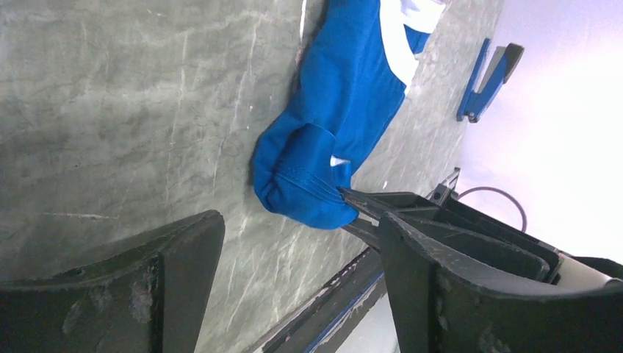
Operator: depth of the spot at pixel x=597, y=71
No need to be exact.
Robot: around 22 in
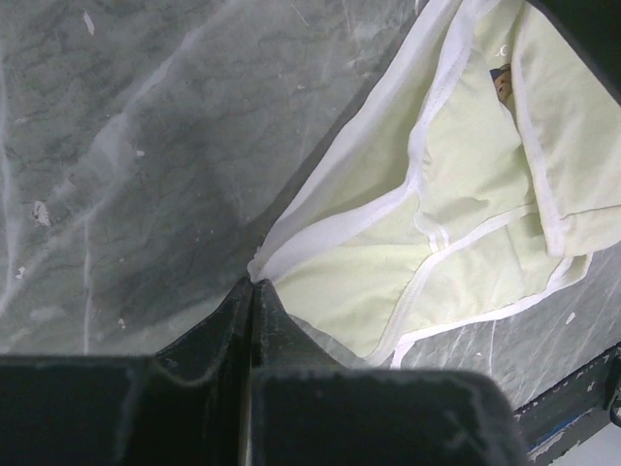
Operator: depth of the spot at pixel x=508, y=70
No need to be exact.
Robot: around 7 in
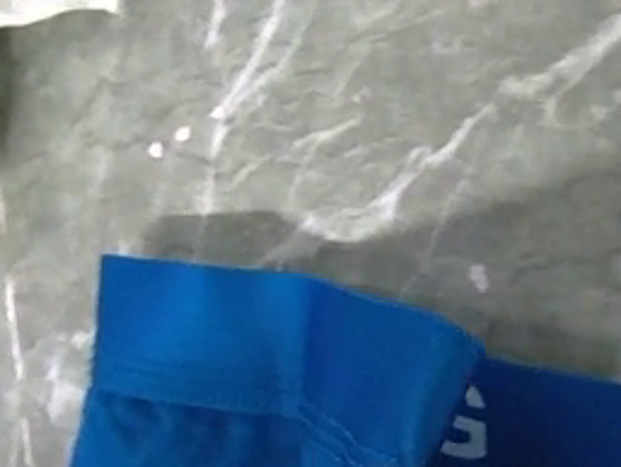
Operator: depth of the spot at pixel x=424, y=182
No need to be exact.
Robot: around 8 in
